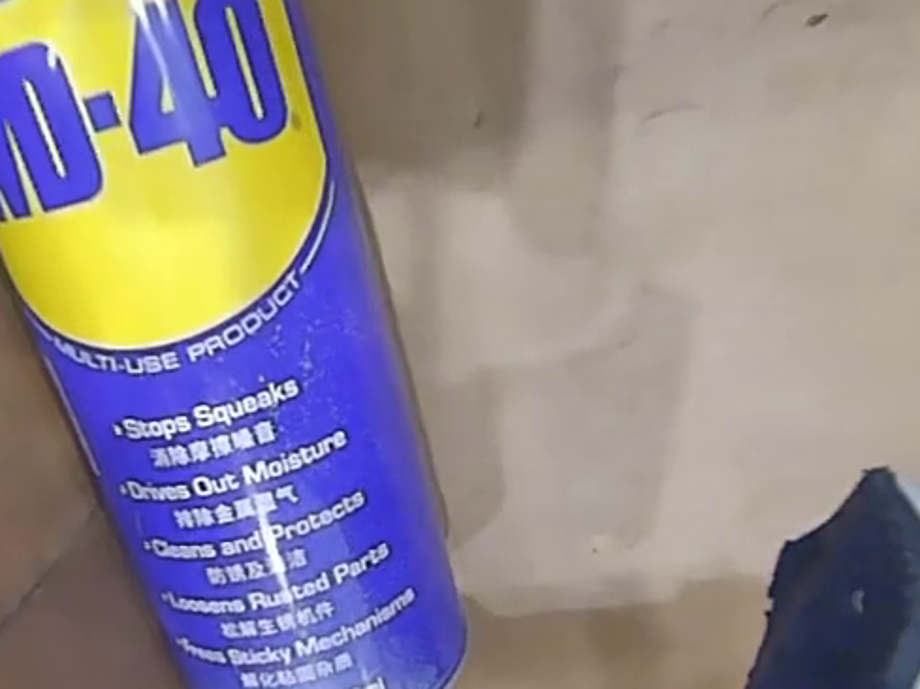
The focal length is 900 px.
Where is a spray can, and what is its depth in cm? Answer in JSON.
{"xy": [106, 2], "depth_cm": 12.4}
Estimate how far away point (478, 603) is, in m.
0.240
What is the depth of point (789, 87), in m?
0.170
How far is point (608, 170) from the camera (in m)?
0.184
